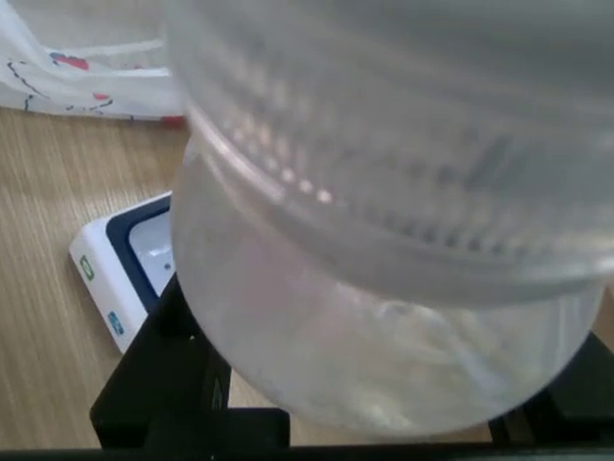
Query: the depth at point (92, 106), in centimetres?
Result: 32.9
Query: Can you measure point (63, 82) to point (45, 81), in centimetres?
Result: 1.2
Query: What's the distance to point (79, 110) from the camera position, in centimetres?
Result: 32.5
Query: What is the depth value of point (31, 90), in centimetres?
Result: 30.1
Query: If you stretched a string from point (31, 90) straight to point (92, 106), how long would it be, in centimetres?
Result: 4.2
Query: Which is further into the scene, point (27, 51) or point (145, 95)?
Result: point (145, 95)
Query: In three-dimensional space, how far apart are point (27, 51) and point (79, 110), in centimetres?
Result: 5.3
